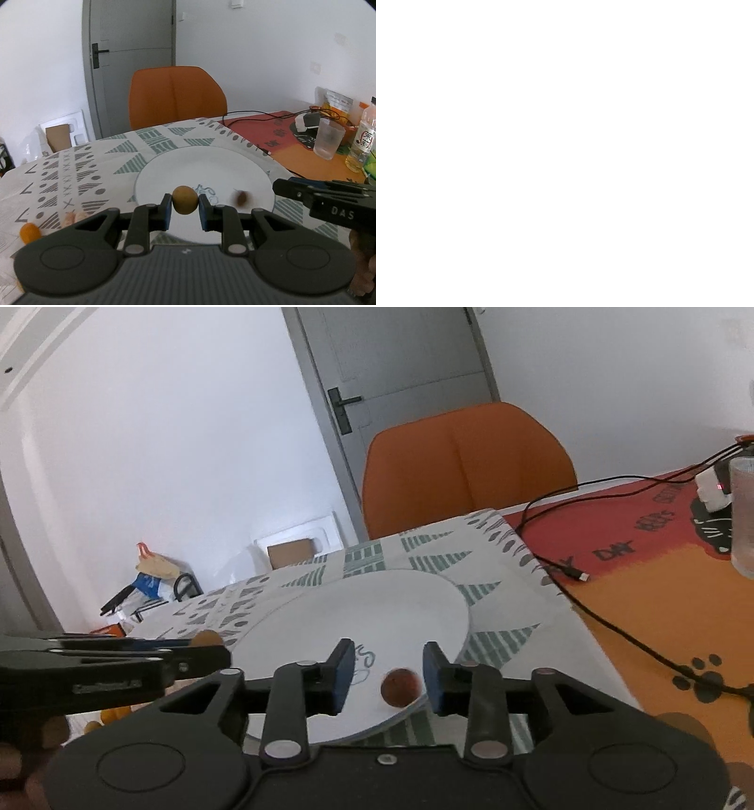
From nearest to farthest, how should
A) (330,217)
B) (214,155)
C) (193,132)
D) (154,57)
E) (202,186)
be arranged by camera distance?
(330,217), (202,186), (214,155), (193,132), (154,57)

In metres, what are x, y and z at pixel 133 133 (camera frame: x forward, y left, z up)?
(0.461, 0.147, 0.064)

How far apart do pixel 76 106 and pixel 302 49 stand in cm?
167.9

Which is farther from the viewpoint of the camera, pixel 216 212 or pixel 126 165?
pixel 126 165

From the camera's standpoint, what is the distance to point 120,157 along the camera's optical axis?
14.02 inches

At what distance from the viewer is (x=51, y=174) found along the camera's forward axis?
302 mm

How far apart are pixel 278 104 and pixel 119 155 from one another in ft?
2.680

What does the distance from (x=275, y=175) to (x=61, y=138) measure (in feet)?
5.342

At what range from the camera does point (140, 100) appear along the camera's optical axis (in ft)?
2.091

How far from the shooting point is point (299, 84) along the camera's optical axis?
0.654m

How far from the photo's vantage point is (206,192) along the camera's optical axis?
275 mm

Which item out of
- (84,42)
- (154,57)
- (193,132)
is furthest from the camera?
(154,57)

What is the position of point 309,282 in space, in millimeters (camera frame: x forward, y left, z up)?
(34, -39, -40)

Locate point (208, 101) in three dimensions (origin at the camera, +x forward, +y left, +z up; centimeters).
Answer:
(79.2, -10.1, 26.1)

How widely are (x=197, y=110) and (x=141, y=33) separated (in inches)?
43.53

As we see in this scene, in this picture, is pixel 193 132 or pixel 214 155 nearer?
pixel 214 155

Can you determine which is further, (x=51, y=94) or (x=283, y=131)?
(x=51, y=94)

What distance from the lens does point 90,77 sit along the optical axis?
1228mm

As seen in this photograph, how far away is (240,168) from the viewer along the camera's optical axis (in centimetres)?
29.7

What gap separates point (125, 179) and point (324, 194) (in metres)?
0.293

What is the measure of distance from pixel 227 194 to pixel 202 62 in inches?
49.27

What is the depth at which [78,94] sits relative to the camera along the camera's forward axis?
4.090 ft

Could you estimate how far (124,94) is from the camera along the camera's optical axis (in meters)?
1.476
